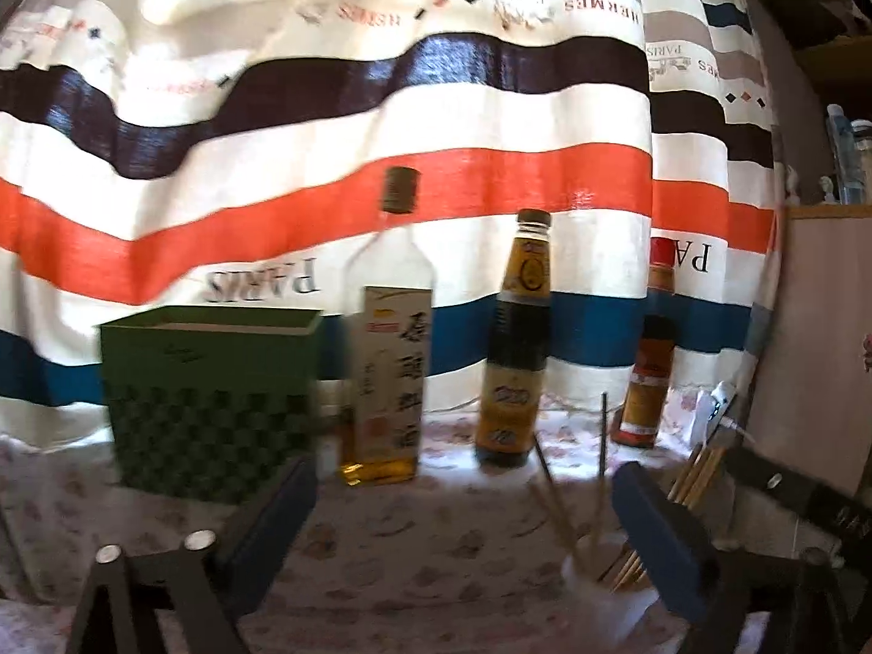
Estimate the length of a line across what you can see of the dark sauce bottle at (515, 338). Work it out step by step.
True size ≈ 5.8 cm
Edges: (489, 335), (550, 344)
Size in the image = √((550 - 489)² + (344 - 335)²) = 62 px
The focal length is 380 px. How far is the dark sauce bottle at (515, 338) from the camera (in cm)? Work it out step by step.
Distance from the camera = focal length · true size / size in the image = 380 · 5.8 / 62 = 35.5 cm
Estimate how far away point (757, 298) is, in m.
0.38
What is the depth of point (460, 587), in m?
0.33
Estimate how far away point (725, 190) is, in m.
0.34
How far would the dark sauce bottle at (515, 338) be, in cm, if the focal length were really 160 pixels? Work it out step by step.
Distance from the camera = focal length · true size / size in the image = 160 · 5.8 / 62 = 15.0 cm
